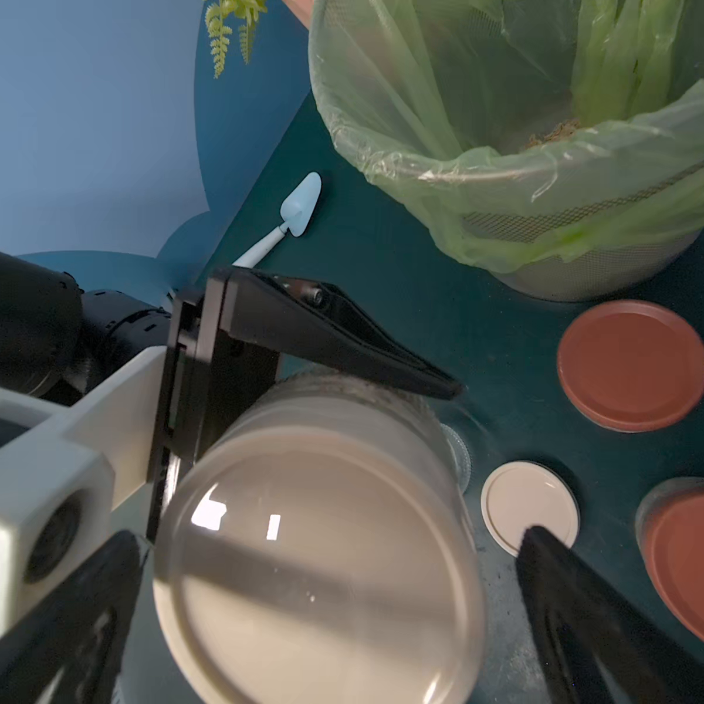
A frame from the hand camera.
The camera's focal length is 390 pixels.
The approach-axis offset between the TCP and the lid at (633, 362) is 6.6 in.
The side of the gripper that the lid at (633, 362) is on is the right.
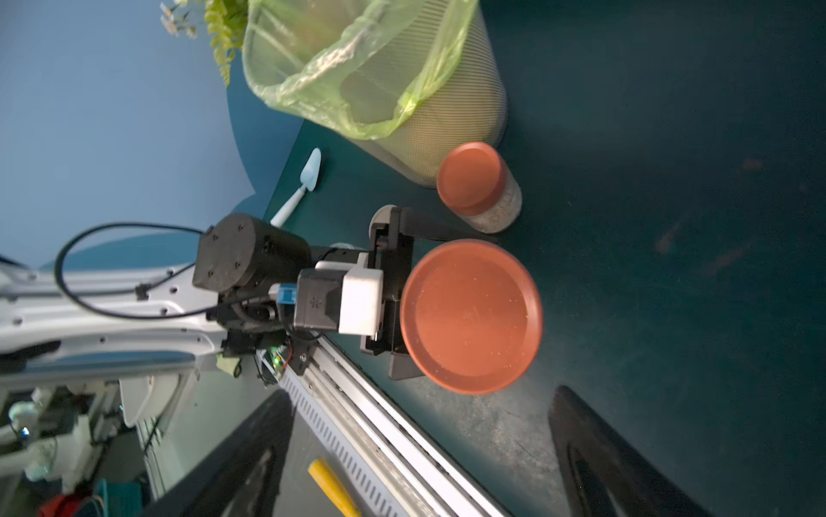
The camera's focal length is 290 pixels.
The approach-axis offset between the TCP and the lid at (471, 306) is 2.6 in.
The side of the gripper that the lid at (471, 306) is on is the right.
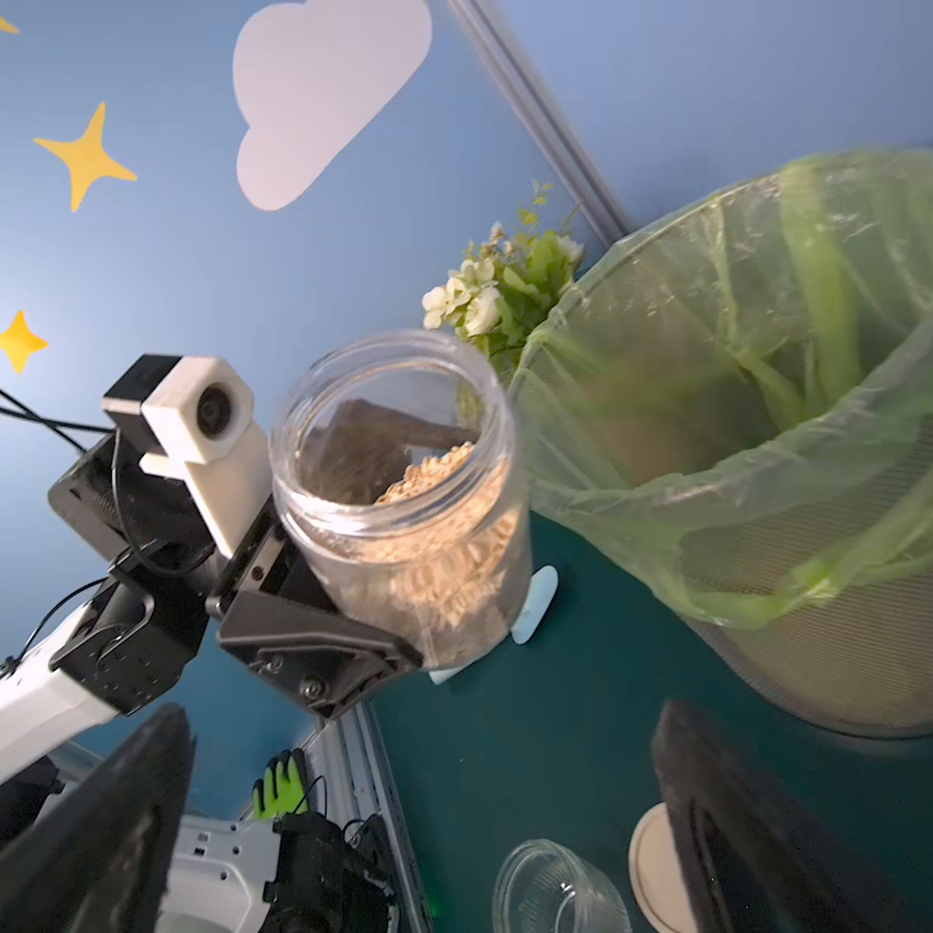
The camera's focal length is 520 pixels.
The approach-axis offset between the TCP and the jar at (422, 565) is 2.6 in.
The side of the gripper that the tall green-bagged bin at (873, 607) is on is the right.
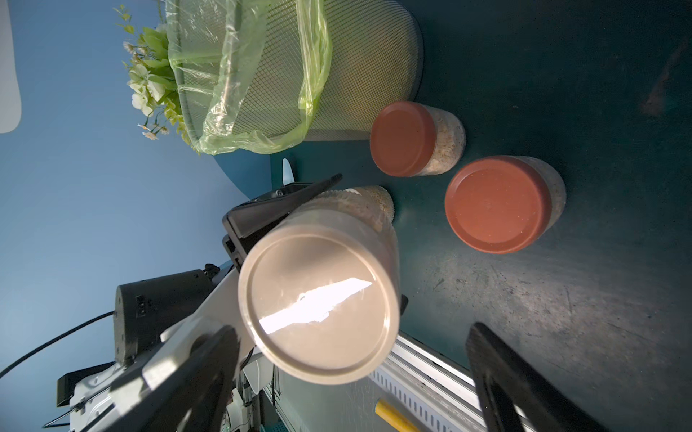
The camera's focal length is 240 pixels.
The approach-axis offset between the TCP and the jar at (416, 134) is 8.1 in.
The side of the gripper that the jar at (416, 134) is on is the right.
